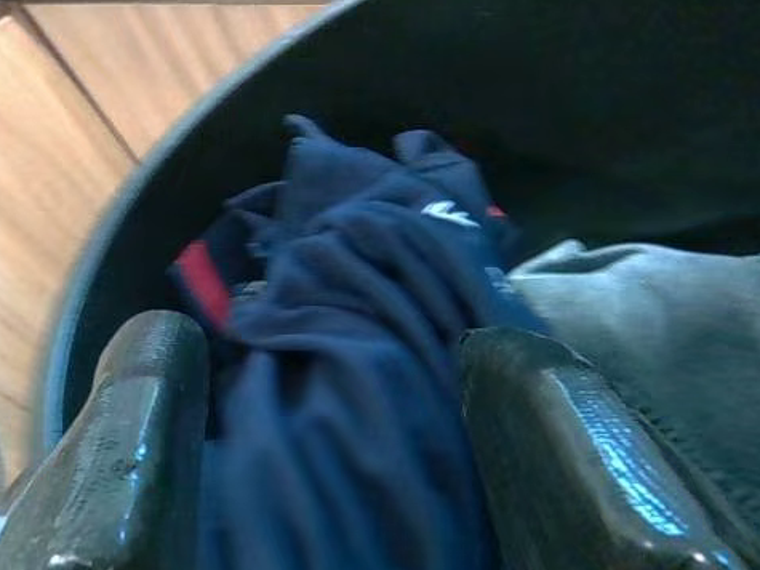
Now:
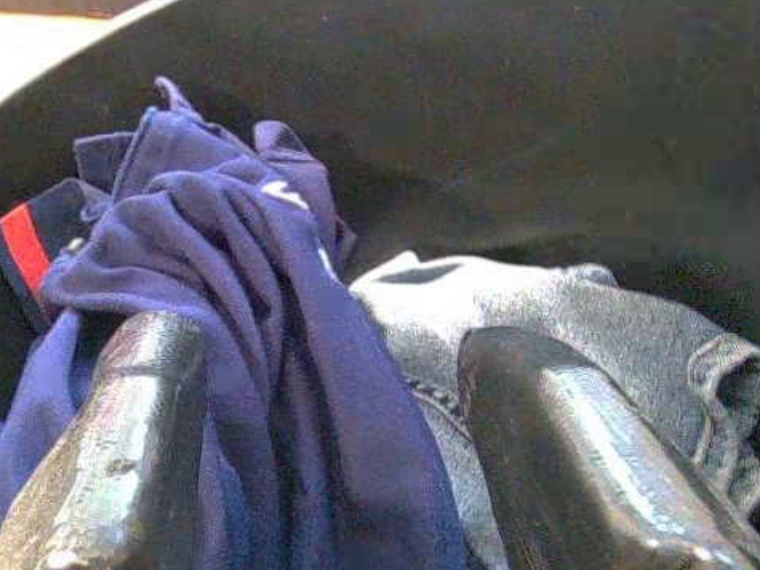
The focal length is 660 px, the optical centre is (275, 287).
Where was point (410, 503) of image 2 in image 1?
hidden
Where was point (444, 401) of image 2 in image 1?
hidden
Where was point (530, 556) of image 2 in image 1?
on the gripper
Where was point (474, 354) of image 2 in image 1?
on the gripper
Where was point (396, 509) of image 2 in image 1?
out of view
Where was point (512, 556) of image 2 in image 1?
on the gripper
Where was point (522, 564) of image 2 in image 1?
on the gripper
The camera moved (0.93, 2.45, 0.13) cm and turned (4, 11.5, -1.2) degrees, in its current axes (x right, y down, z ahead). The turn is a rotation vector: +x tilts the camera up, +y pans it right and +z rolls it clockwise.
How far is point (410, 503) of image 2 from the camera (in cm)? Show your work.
In image 1: hidden, so can't triangulate
Depth by eye ~ 14.1 cm
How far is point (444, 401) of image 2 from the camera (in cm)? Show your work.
In image 1: hidden, so can't triangulate
Depth by eye ~ 25.1 cm
